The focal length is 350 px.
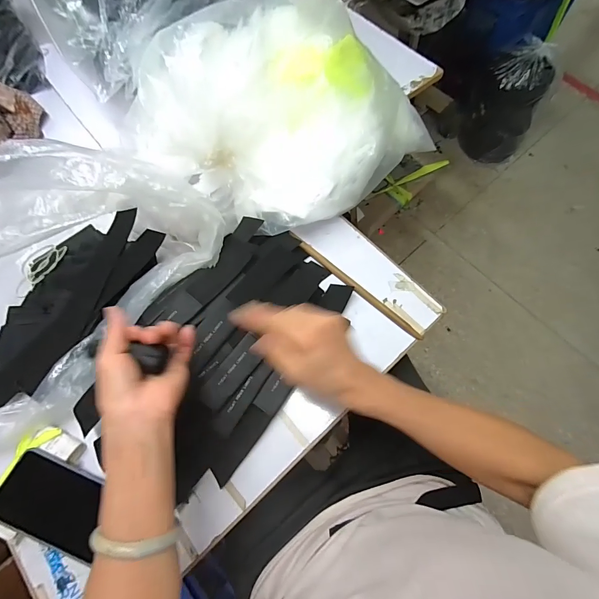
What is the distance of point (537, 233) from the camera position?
55.72 inches

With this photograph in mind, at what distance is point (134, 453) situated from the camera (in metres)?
0.31

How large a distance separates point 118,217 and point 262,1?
389 millimetres

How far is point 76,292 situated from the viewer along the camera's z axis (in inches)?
20.53

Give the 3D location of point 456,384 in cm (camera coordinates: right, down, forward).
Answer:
(51.6, 27.6, 111.6)

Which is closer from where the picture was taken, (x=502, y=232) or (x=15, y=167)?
(x=15, y=167)

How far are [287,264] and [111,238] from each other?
0.910ft

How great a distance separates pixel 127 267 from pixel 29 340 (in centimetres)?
15.8

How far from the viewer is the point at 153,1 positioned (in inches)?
19.91

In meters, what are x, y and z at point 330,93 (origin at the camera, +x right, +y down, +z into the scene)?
(0.044, -0.288, 0.472)

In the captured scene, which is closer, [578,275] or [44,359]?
[44,359]

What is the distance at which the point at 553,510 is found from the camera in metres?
0.25

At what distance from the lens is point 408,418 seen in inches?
12.87

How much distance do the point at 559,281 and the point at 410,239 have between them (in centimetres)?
64.1

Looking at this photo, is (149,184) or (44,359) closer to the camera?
(149,184)

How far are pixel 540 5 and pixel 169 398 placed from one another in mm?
1728

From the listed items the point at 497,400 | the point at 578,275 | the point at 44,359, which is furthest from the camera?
the point at 578,275

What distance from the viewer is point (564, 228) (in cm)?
137.0

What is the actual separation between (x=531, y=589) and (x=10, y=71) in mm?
1039

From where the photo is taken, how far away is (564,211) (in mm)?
1362

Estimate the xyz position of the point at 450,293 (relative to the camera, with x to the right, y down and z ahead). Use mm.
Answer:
(554, -23, 1236)

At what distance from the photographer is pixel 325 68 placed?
0.47m

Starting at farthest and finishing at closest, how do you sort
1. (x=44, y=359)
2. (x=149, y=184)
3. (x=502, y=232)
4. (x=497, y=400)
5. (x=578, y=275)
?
(x=502, y=232)
(x=578, y=275)
(x=497, y=400)
(x=44, y=359)
(x=149, y=184)
